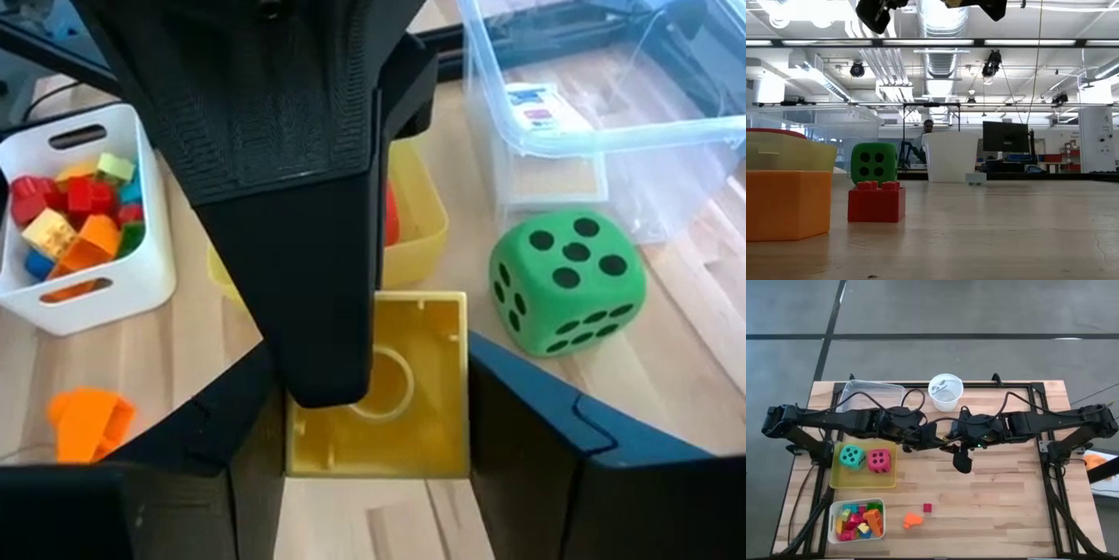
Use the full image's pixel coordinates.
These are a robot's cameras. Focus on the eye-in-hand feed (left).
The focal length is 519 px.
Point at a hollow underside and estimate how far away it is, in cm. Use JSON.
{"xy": [378, 384], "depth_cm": 8.7}
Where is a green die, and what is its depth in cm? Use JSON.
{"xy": [565, 282], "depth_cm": 33.2}
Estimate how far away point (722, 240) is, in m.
0.423
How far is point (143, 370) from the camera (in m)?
0.425
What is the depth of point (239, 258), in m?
0.082
